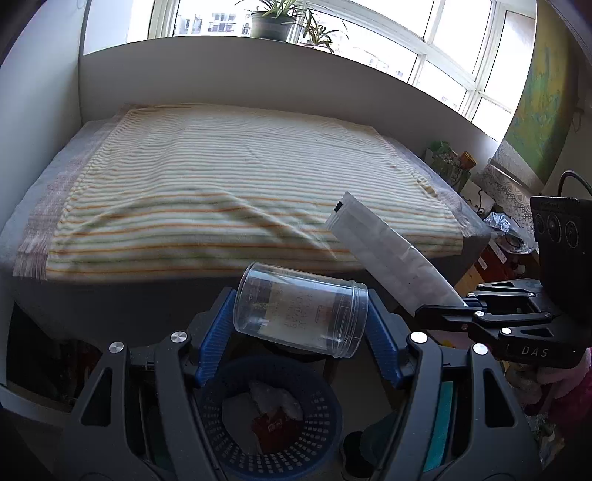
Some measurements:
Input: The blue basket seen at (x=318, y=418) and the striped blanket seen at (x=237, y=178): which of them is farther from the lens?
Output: The blue basket is further.
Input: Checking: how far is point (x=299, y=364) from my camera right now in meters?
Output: Roughly 0.358 m.
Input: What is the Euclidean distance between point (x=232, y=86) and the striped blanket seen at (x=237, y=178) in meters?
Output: My estimate is 0.351 m.
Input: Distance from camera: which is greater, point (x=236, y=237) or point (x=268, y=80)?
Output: Point (x=268, y=80) is more distant.
